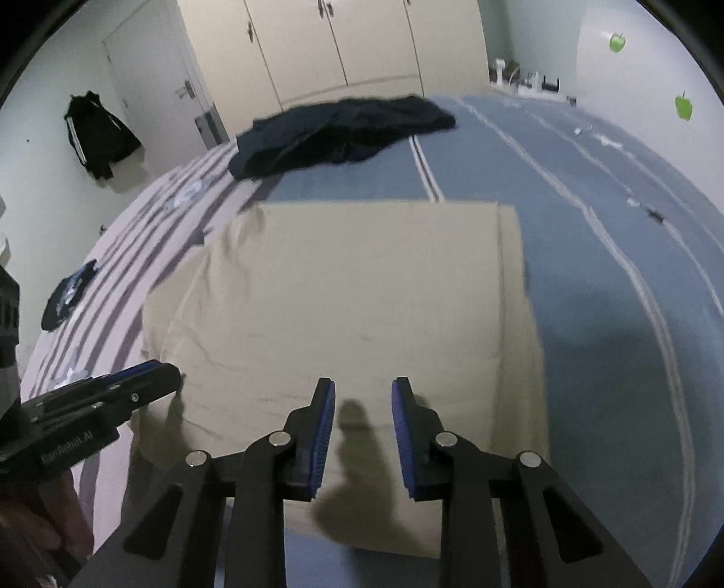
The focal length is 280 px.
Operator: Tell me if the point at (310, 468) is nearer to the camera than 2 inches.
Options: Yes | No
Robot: No
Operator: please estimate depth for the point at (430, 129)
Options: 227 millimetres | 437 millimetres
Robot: 437 millimetres
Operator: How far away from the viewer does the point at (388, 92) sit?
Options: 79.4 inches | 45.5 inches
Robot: 45.5 inches
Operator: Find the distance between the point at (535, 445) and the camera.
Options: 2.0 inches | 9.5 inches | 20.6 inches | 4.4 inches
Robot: 4.4 inches
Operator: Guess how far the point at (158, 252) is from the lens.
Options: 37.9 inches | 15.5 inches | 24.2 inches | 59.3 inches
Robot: 15.5 inches
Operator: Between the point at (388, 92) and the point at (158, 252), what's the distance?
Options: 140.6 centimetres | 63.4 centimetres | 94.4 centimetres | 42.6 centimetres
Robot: 140.6 centimetres
